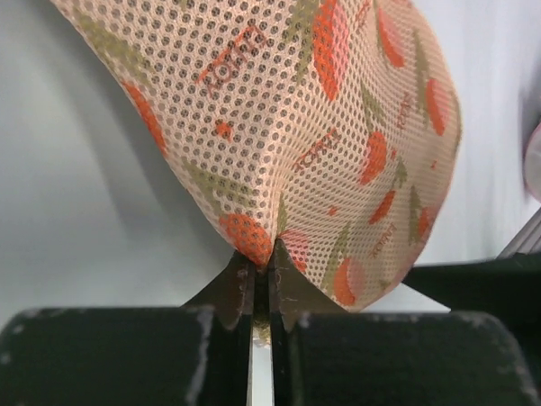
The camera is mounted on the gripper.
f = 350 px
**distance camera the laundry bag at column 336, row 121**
0.130m

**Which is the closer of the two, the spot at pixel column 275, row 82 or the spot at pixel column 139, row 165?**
the spot at pixel column 275, row 82

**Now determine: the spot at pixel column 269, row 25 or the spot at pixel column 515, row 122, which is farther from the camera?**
the spot at pixel column 515, row 122

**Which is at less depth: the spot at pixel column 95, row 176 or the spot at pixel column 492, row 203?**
the spot at pixel column 95, row 176

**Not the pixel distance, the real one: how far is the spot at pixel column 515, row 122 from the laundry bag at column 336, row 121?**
0.420m

